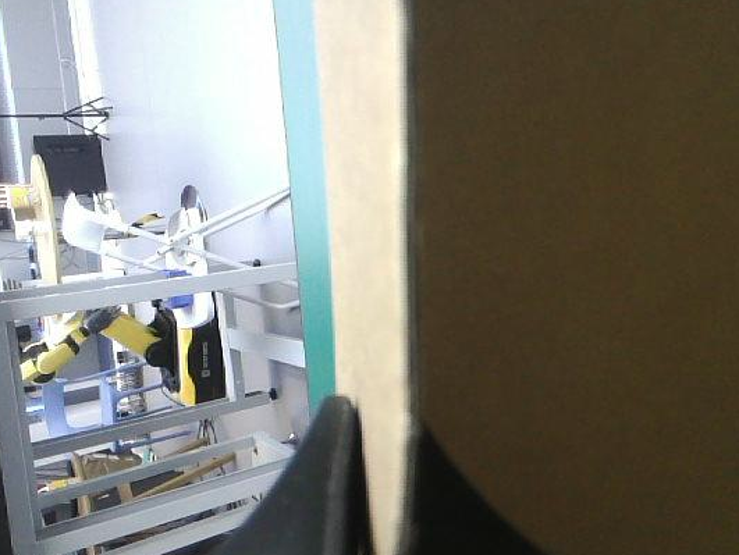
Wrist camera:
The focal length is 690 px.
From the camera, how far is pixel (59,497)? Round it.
236 centimeters

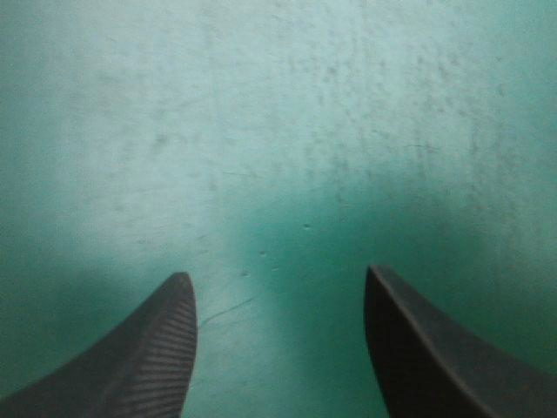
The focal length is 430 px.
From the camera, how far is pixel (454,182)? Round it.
30 centimeters

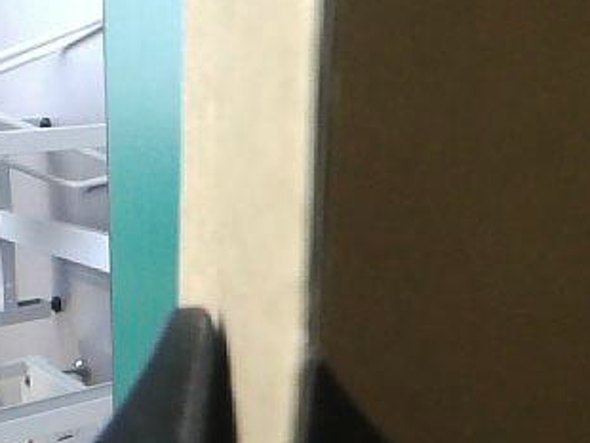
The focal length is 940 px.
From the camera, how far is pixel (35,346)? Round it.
297 centimeters

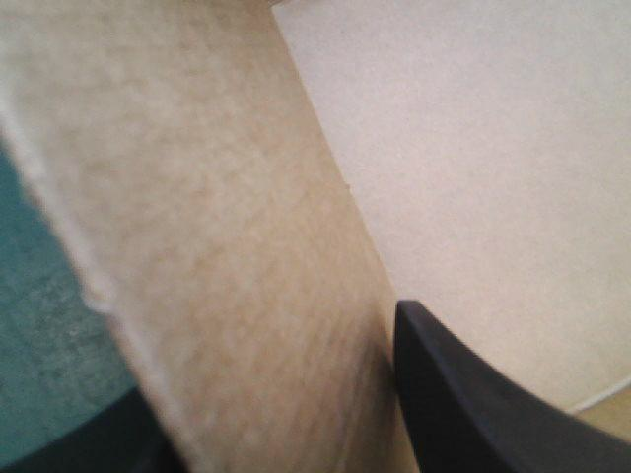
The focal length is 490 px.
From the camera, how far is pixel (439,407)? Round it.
8 centimeters

